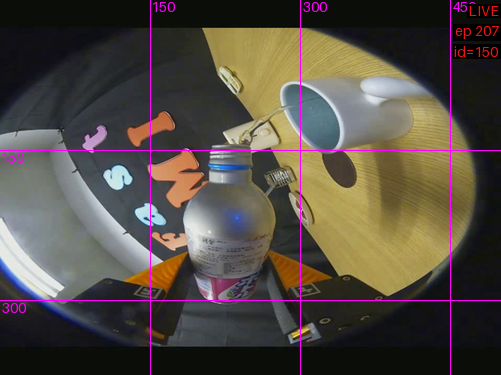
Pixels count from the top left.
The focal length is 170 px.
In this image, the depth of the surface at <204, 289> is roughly 11.1 centimetres.
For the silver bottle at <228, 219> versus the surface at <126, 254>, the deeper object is the surface at <126, 254>.
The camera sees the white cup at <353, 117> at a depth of 8.6 centimetres.
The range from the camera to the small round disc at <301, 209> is 64.7 centimetres.
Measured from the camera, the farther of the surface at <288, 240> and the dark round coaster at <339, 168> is the surface at <288, 240>.
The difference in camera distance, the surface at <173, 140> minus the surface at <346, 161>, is 47.5 centimetres.
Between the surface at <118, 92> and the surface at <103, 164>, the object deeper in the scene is the surface at <103, 164>.
